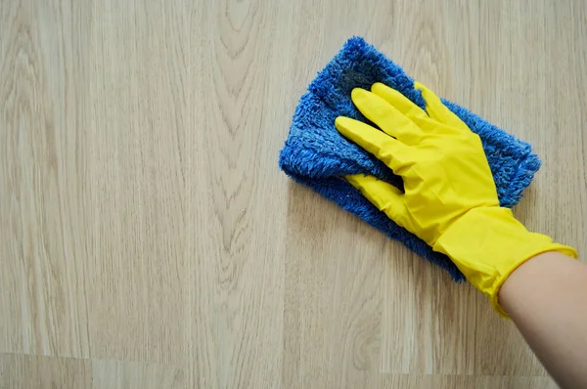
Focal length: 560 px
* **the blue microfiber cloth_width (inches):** 6
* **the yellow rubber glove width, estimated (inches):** 4
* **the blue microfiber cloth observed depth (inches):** 22
